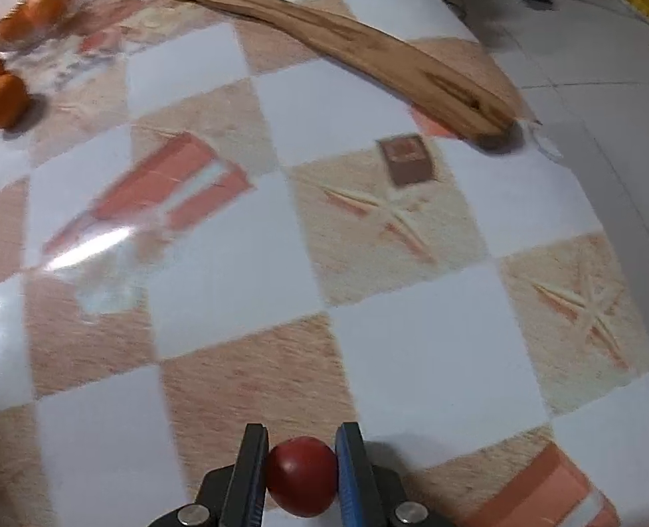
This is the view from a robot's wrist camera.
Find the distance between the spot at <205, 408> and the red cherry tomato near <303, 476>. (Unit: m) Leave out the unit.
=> 0.05
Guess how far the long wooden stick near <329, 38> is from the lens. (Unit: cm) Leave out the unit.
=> 18
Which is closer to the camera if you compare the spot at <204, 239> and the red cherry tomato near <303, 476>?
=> red cherry tomato near <303, 476>
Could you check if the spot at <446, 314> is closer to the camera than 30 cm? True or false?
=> true
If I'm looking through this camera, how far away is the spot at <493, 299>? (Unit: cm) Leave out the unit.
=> 14
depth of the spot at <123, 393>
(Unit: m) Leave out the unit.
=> 0.14
